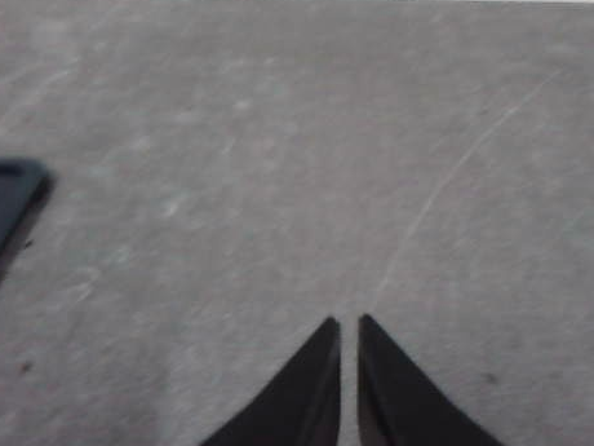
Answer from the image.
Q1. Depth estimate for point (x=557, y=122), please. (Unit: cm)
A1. Roughly 43.1 cm.

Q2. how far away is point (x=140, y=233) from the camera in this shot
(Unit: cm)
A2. Roughly 33.0 cm.

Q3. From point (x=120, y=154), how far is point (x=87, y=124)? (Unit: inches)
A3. Roughly 2.0 in.

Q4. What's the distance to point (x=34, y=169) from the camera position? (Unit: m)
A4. Roughly 0.364 m.

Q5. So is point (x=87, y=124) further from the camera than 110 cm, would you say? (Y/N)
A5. N.

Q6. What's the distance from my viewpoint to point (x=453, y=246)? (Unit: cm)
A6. Roughly 31.8 cm.

